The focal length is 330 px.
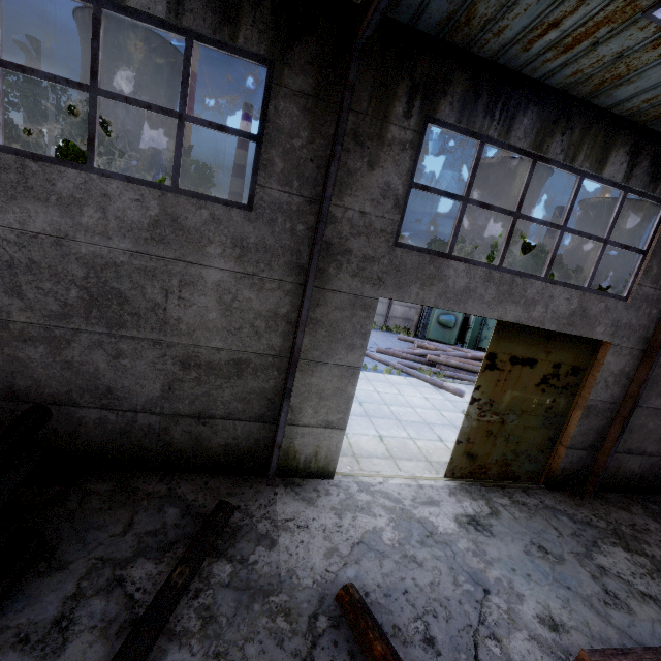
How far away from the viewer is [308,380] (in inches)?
241

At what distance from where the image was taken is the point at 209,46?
4.56m

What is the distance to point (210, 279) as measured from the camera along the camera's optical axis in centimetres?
529

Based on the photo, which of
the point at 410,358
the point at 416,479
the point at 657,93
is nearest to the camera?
the point at 657,93

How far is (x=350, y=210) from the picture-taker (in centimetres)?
543

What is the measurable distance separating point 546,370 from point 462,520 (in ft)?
12.3

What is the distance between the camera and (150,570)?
14.3 ft

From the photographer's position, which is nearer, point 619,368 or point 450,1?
point 450,1

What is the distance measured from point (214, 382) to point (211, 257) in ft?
7.02

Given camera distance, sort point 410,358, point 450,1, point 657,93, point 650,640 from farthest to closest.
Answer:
point 410,358 → point 657,93 → point 650,640 → point 450,1

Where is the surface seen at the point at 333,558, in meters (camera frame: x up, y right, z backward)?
(-3.51, 0.04, -5.10)

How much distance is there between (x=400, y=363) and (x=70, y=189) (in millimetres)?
13614

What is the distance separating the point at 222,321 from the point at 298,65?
3971 millimetres

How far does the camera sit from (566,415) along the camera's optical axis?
7945 mm

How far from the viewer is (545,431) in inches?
313

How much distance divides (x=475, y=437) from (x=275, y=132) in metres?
7.30

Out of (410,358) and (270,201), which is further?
(410,358)

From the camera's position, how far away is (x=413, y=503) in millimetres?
6684

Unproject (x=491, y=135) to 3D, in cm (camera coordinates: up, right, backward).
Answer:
(328, 270, -556)

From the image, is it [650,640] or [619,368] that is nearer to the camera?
[650,640]

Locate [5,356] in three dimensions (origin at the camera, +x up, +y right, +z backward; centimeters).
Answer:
(-40, -493, -501)

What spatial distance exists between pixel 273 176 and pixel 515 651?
742cm

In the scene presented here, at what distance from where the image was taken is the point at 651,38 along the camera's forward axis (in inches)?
171
